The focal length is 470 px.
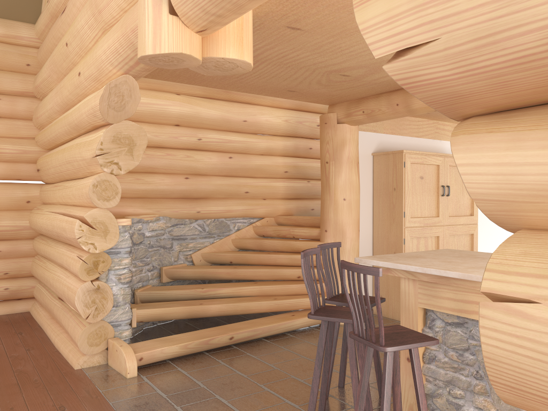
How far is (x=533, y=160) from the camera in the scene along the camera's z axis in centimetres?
114

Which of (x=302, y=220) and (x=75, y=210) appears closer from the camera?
(x=75, y=210)

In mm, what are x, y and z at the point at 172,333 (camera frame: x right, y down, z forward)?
(-1302, 1636, 6059)

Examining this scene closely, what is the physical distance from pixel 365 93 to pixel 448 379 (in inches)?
147

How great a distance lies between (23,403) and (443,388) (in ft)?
11.1

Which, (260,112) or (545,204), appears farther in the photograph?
(260,112)

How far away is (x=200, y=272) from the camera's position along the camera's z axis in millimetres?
6503

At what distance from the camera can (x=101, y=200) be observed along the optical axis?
188 inches

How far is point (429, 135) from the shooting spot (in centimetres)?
786

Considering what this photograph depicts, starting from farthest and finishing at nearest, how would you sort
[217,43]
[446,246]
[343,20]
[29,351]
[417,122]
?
1. [417,122]
2. [446,246]
3. [29,351]
4. [343,20]
5. [217,43]

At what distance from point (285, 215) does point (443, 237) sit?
2.45 meters

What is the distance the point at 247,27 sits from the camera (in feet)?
10.5

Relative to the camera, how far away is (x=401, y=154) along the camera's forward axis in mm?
6663

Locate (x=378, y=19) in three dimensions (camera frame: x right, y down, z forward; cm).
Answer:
(30, -53, 136)

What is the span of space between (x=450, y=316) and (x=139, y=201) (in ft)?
14.7

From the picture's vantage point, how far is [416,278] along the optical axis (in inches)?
131

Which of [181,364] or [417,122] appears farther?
[417,122]

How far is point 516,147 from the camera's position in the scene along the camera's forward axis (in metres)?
1.18

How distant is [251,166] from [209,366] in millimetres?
3342

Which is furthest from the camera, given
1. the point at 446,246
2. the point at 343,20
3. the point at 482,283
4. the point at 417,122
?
the point at 417,122

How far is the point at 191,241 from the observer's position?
22.7 ft

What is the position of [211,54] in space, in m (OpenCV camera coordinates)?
(-0.41, -0.99, 3.09)

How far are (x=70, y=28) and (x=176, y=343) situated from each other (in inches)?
138
